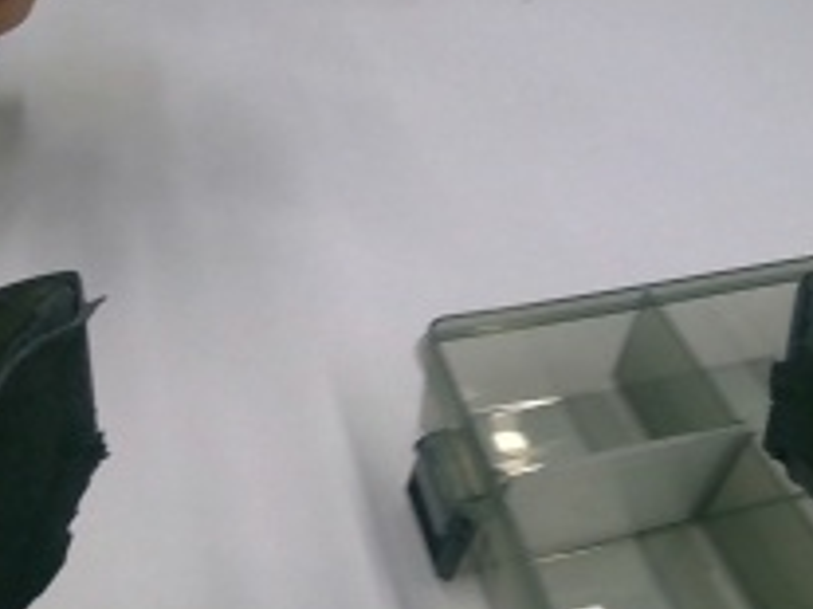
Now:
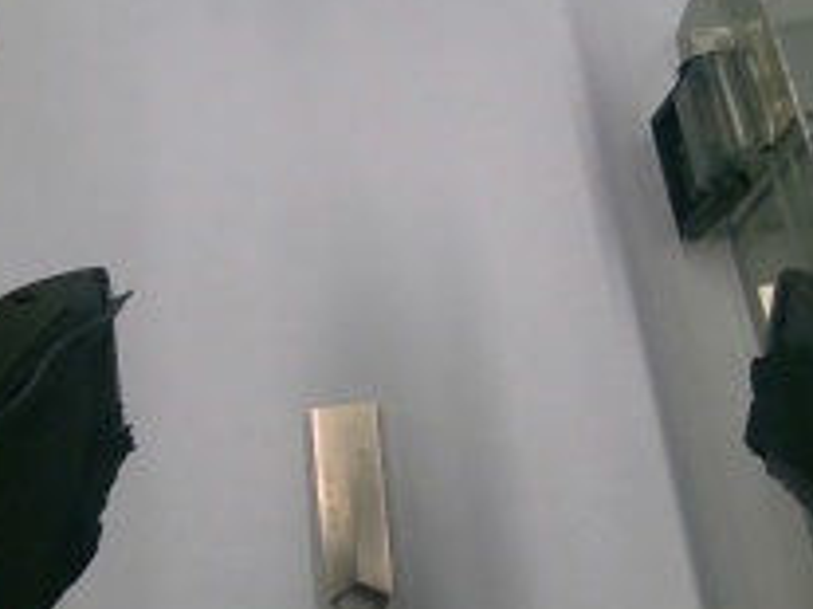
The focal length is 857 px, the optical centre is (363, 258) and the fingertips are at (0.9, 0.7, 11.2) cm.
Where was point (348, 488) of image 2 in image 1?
out of view
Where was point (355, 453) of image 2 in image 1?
out of view
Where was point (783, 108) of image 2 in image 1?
[483, 467]
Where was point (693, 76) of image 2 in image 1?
[425, 451]
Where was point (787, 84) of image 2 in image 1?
[484, 450]
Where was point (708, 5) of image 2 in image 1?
[428, 399]
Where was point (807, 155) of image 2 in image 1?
[501, 501]
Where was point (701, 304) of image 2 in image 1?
out of view
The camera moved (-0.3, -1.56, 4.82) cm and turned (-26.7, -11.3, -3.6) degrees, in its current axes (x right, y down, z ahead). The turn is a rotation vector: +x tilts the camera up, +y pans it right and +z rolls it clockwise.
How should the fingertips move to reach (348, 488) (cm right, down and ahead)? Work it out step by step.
Match in image 1: out of view, so can't triangulate
Depth by eye: about 15.5 cm
Right of the camera = (x - centre x) * depth / focal length = (348 - 363) * 15.5 / 857 = -0.3 cm
Down from the camera = (y - centre y) * depth / focal length = (488 - 258) * 15.5 / 857 = 4.2 cm
Offset = (right, down, depth) - fingertips = (-0.3, 4.2, 15.5) - (0.9, 0.7, 11.2) = (-1.2, 3.5, 4.3) cm
Between the fingers? no
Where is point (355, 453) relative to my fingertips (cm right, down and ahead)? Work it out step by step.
Match in image 1: out of view, so can't triangulate
Depth by eye: about 15.7 cm
Right of the camera = (x - centre x) * depth / focal length = (355 - 363) * 15.7 / 857 = -0.1 cm
Down from the camera = (y - centre y) * depth / focal length = (453 - 258) * 15.7 / 857 = 3.6 cm
Offset = (right, down, depth) - fingertips = (-0.1, 3.6, 15.7) - (0.9, 0.7, 11.2) = (-1.0, 2.9, 4.5) cm
Between the fingers? no
